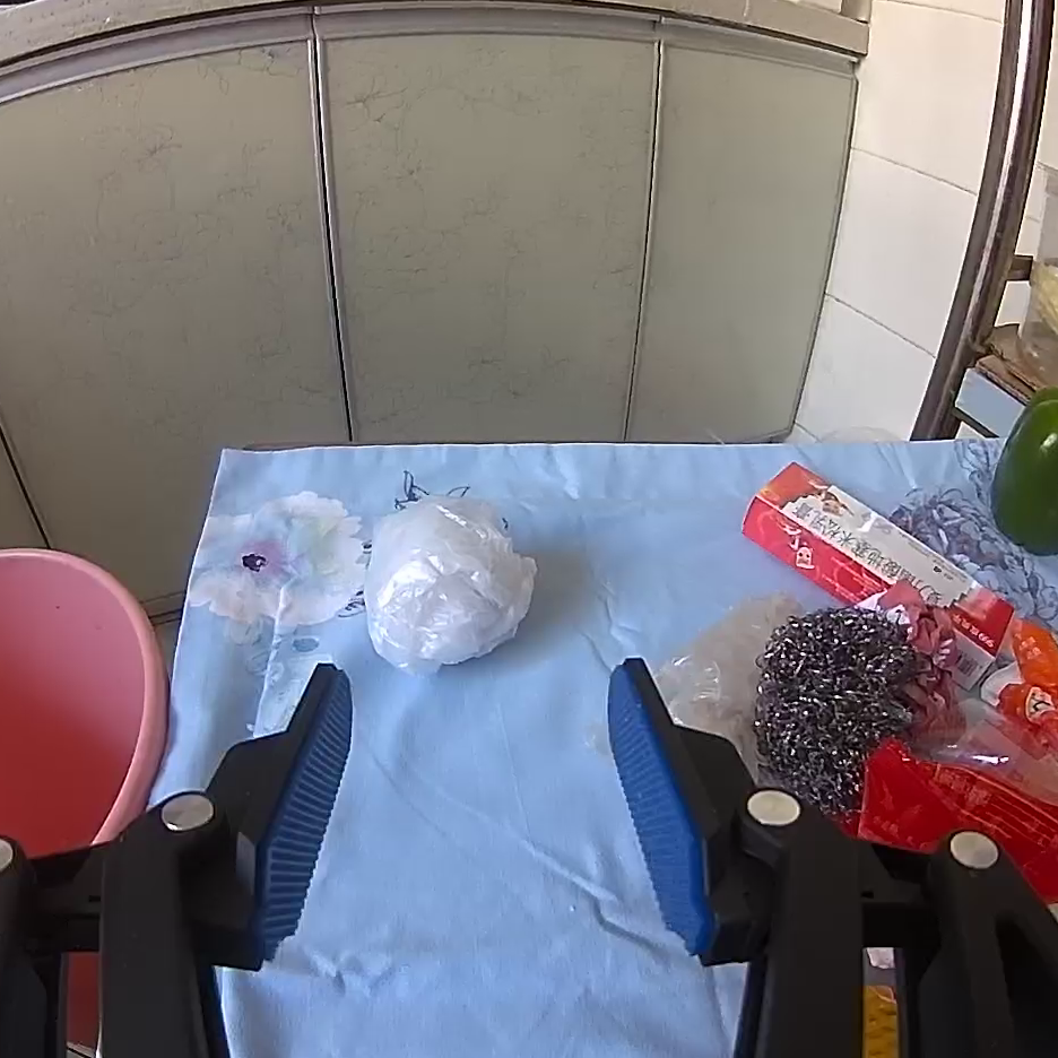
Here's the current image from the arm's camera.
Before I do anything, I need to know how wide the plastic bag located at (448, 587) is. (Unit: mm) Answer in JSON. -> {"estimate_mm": 62}
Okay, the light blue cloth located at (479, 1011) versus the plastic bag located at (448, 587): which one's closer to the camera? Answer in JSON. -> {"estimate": "light blue cloth"}
